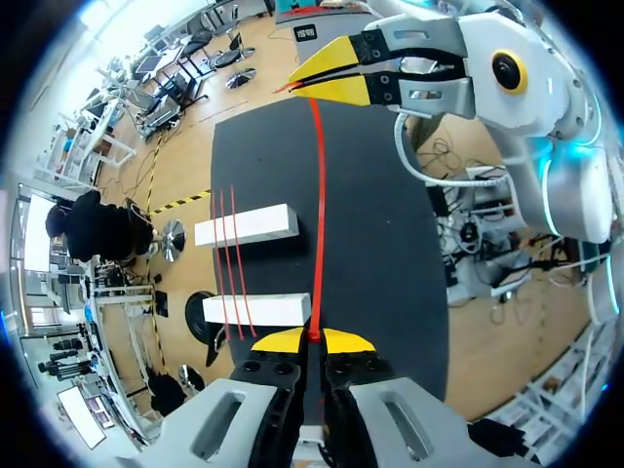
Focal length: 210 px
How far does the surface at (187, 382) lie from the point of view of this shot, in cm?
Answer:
Roughly 134.3cm from the viewpoint.
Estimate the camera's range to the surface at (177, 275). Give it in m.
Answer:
It's 1.501m away.
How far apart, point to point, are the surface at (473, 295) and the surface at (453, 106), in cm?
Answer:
Estimated: 145.8cm.
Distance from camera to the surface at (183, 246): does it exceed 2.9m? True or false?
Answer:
False
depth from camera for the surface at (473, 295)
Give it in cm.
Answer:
That's 107.6cm.
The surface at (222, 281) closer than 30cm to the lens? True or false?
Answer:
False
